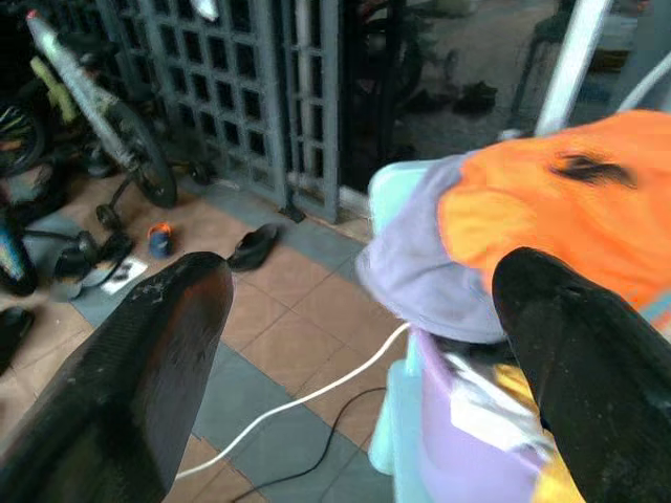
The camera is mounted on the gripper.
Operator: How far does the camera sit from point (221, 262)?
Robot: 94 mm
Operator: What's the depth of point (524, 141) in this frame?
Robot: 337 mm
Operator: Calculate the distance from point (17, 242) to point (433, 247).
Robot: 1129 mm
